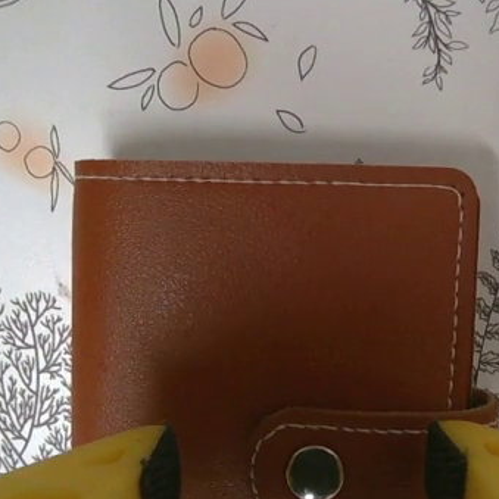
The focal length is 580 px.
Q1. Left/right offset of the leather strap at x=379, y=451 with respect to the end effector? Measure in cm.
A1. 1.2 centimeters right

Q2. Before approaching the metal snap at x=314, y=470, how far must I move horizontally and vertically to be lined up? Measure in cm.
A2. 0.2 centimeters right, then 0.4 centimeters down

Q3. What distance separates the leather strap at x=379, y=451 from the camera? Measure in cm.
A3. 9.5 centimeters

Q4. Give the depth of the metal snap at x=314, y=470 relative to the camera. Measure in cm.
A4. 9.5 centimeters

